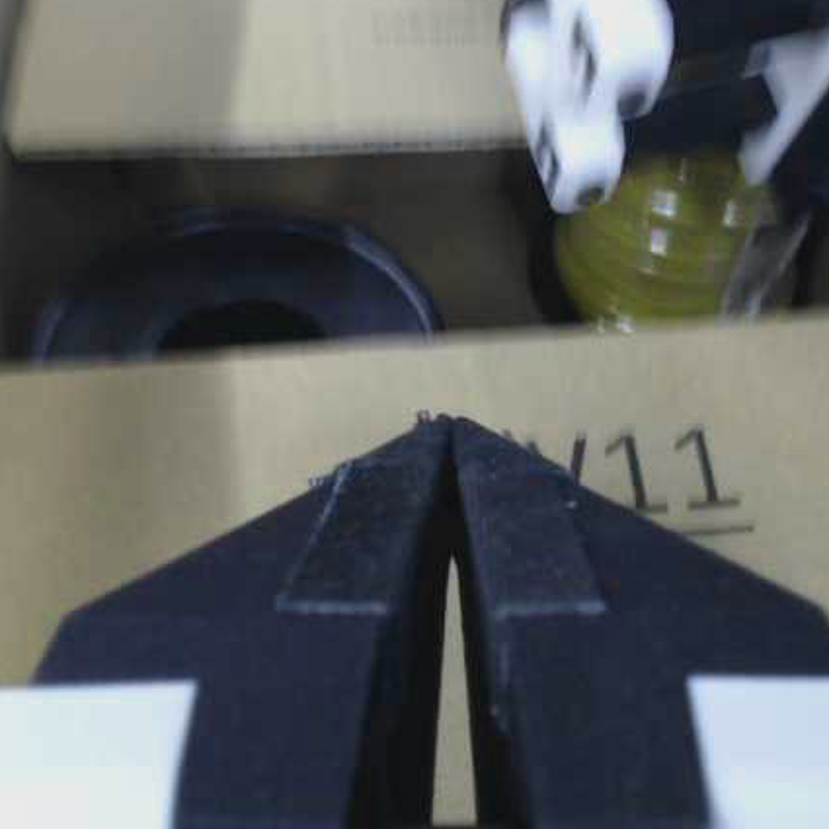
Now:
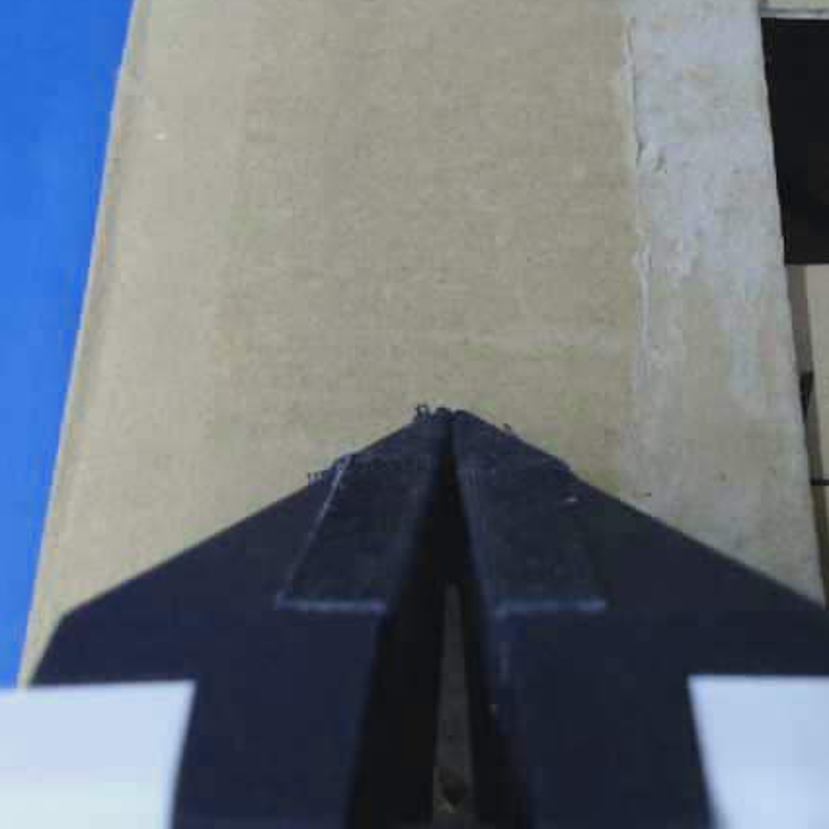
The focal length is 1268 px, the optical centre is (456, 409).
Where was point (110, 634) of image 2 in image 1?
on the gripper
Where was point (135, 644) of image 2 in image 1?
on the gripper
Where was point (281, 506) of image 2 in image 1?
on the gripper
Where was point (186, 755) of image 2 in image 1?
on the gripper
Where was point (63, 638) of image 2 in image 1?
on the gripper
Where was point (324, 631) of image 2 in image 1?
on the gripper
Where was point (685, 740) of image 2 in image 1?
on the gripper
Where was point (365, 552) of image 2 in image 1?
on the gripper
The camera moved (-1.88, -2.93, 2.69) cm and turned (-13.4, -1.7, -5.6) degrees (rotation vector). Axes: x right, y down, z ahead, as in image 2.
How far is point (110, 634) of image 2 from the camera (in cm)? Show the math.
Same point in image 1: it moves with the camera, so can't triangulate
Depth ≈ 9.2 cm
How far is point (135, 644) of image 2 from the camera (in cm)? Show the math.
Same point in image 1: it moves with the camera, so can't triangulate
Depth ≈ 9.1 cm
